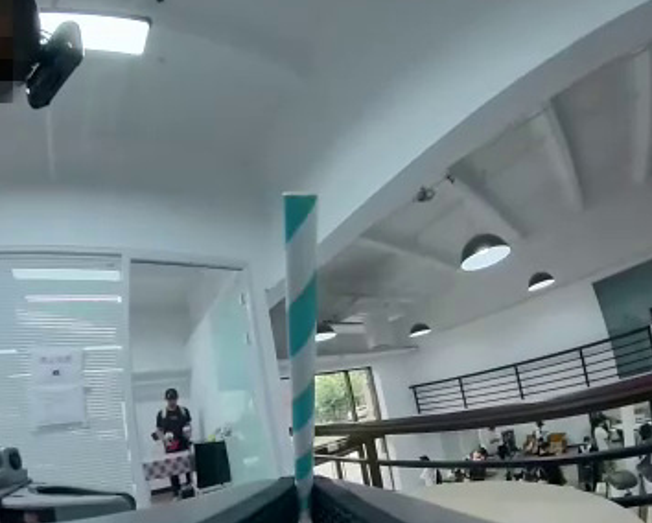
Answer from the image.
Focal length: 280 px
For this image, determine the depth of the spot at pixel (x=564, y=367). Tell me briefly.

The camera is separated from the spot at pixel (x=564, y=367) by 465.1 cm.

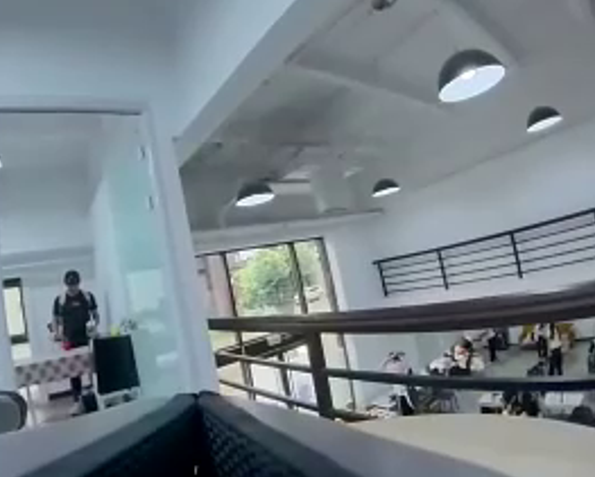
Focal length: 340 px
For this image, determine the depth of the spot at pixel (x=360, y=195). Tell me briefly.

The camera is separated from the spot at pixel (x=360, y=195) by 741.3 cm.

